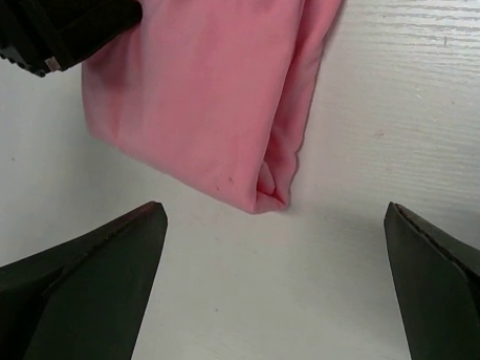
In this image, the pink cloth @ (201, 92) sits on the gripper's left.
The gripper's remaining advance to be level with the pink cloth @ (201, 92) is 12.6 cm.
